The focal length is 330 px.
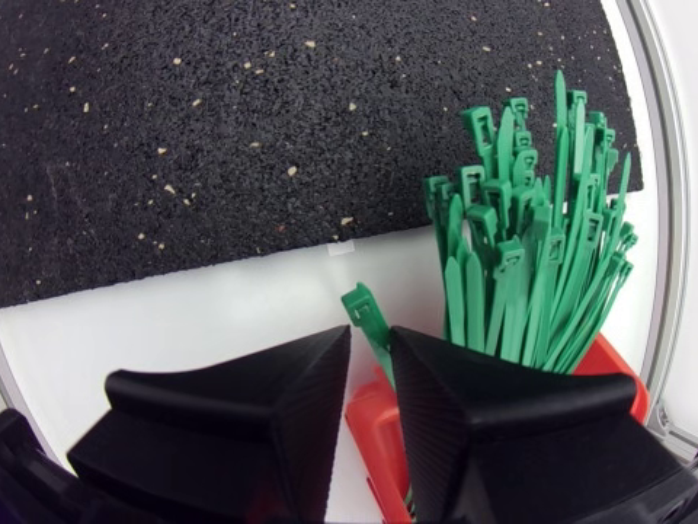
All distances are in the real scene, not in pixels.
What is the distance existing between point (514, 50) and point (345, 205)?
0.543 feet

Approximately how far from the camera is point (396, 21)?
155 mm

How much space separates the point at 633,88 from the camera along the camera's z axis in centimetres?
22.8

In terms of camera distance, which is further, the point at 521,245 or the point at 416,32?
the point at 416,32

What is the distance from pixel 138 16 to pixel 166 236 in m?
0.13

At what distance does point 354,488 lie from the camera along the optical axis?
220 millimetres

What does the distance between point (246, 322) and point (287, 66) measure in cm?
13.9

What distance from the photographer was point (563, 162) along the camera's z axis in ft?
0.30

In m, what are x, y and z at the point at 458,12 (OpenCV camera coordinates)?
(0.069, -0.163, 0.162)

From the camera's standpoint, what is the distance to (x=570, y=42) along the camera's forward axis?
185 millimetres

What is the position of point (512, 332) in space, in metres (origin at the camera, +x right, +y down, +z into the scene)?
(0.062, 0.028, 0.114)

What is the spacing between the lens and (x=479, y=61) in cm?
17.1

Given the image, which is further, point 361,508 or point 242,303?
point 361,508

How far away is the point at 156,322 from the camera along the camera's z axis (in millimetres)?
163

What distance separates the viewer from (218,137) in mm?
148

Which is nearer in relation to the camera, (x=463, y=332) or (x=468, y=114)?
(x=468, y=114)

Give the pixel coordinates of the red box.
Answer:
[608, 368]
